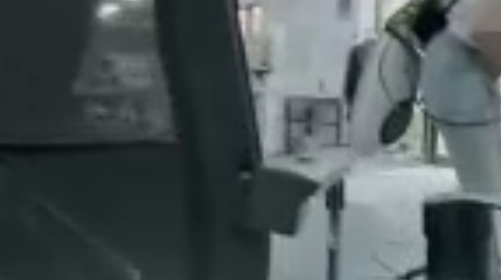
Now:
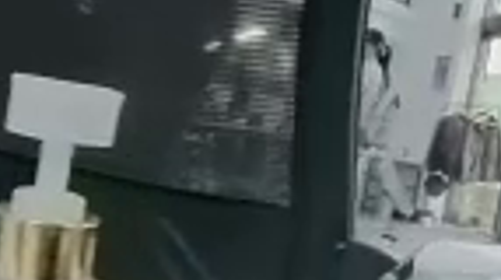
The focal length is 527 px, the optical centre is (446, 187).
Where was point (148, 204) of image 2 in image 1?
[22, 176]
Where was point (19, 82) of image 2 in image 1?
moved
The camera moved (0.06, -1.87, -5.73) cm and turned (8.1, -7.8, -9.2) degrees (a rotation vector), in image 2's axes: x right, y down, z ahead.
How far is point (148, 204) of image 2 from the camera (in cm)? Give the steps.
Match in image 1: (22, 176)
Lens distortion: too large to triangulate
Depth ≈ 35.0 cm
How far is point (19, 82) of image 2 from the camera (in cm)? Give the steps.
Match in image 1: it moved, so can't triangulate
Depth ≈ 14.4 cm
